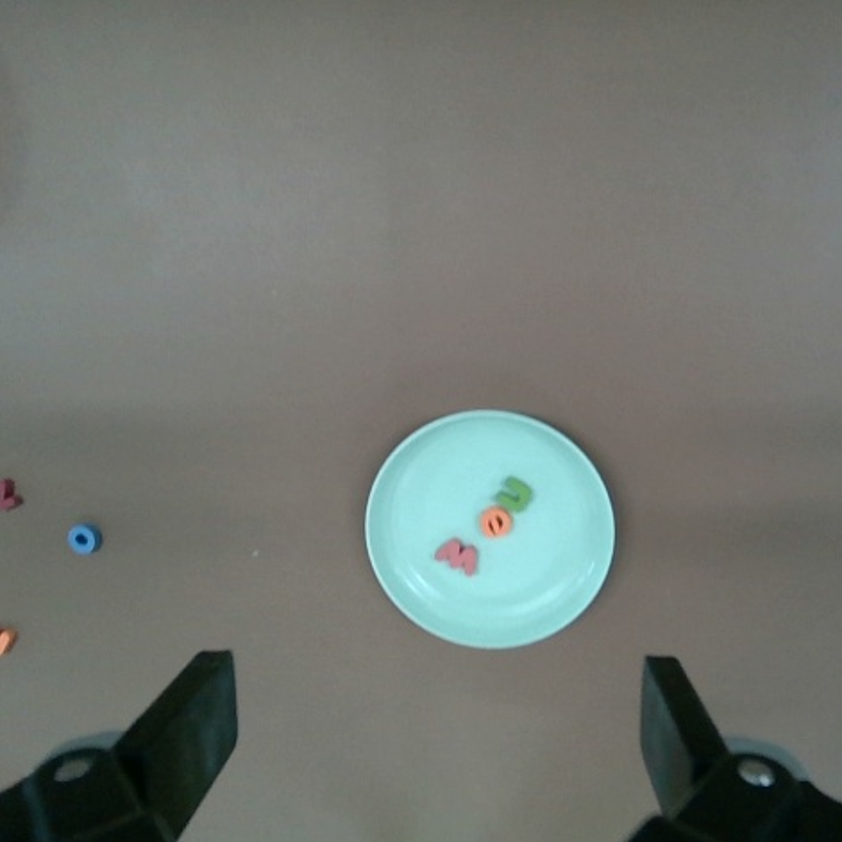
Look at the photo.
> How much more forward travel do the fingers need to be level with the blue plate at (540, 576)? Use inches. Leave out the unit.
15.8
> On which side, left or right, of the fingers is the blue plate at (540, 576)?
right
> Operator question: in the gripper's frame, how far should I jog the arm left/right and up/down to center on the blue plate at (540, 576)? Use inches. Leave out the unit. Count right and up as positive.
(2.2, -4.6)
